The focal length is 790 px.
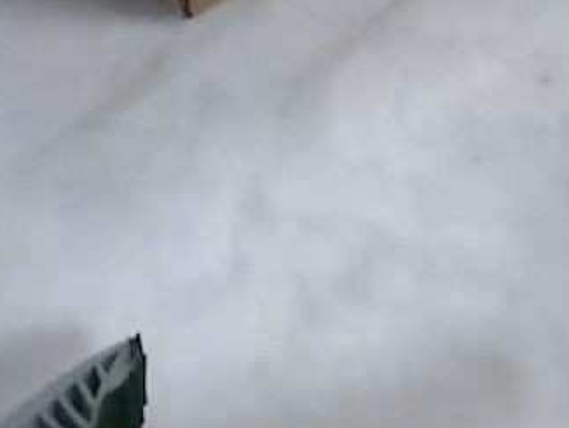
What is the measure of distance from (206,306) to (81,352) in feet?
0.078

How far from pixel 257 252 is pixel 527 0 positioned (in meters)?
0.070

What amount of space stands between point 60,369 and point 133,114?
0.048 m

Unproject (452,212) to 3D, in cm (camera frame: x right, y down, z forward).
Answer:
(3.1, 0.0, 14.8)

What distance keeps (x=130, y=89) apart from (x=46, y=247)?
0.106 ft

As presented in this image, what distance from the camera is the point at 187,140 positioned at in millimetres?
143

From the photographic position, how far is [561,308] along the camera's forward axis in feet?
0.488

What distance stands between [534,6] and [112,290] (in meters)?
0.095

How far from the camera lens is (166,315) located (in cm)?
13.9

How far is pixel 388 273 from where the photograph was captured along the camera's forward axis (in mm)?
145

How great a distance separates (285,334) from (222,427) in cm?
2.0

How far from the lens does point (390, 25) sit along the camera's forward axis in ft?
0.492

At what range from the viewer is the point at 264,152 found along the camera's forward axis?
0.473ft

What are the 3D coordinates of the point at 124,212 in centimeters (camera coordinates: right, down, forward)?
(-2.9, 0.0, 14.0)

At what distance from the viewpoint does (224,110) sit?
0.472ft

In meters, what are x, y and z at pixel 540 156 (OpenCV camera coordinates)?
(0.047, -0.011, 0.152)

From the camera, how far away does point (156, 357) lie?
13.8 cm

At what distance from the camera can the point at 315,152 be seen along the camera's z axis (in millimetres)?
146
